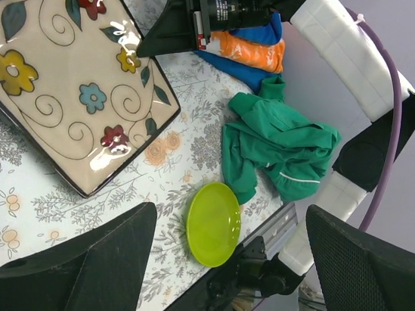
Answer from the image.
Tell me how much farther the gripper must advance to line up with the small lime green plate seen at 213,223.
About 197 mm
How far must the arm move sideways so the gripper is aligned with the small lime green plate seen at 213,223?
Left: 33 mm
Lateral offset direction of the green garment seen at 283,148 relative to the TCP: left or right?
Right
